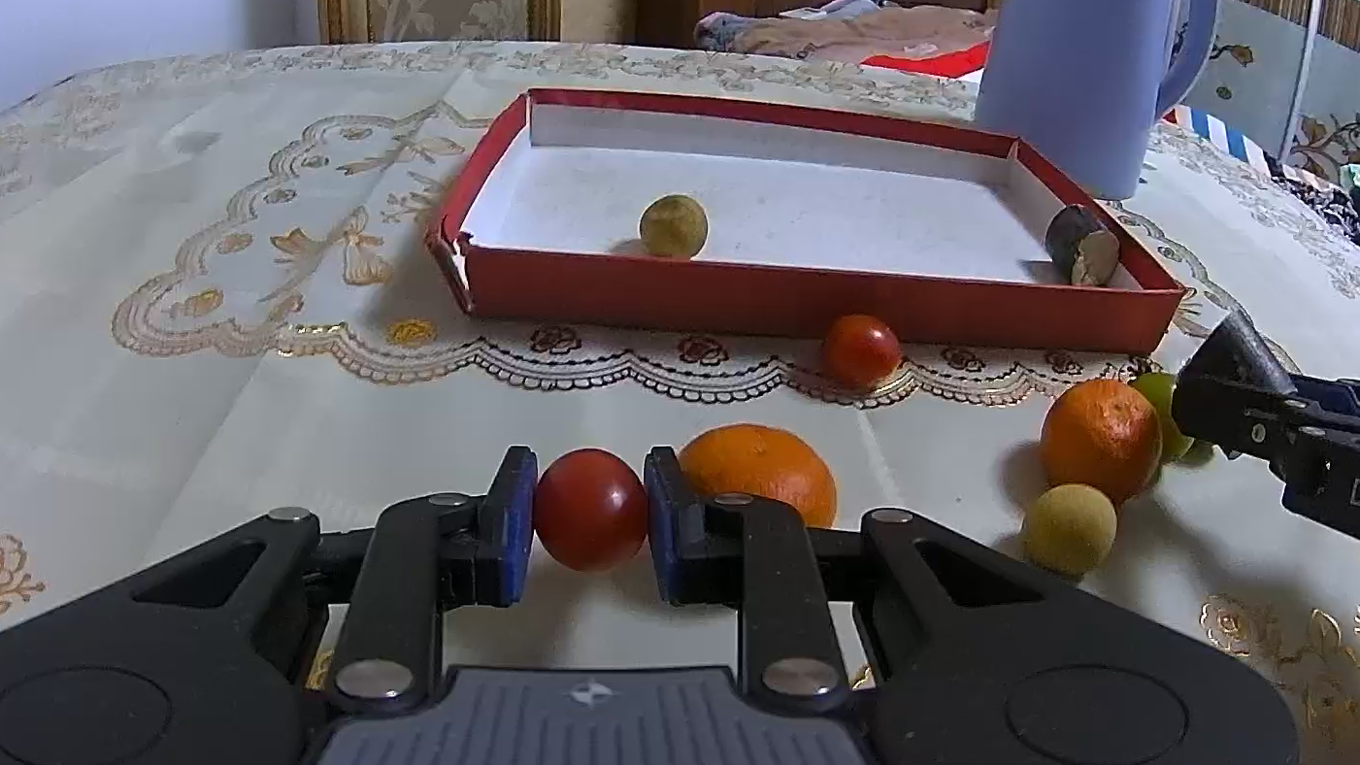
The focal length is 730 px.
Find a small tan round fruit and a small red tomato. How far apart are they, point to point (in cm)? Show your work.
Small tan round fruit: at (675, 225), depth ≈ 30.2 cm
Small red tomato: at (592, 510), depth ≈ 13.1 cm
Difference in the image plane ≈ 7.6 cm
Depth difference = 30.2 − 13.1 = 17.1 cm
Distance = √(difference in the image plane² + depth difference²) = √(7.6² + 17.1²) = 18.7 cm
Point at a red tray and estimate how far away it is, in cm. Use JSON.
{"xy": [791, 301], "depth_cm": 25.5}
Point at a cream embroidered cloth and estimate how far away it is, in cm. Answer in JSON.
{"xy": [112, 325], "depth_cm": 25.5}
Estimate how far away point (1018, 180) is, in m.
0.404
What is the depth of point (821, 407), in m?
0.237
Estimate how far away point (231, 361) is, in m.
0.241
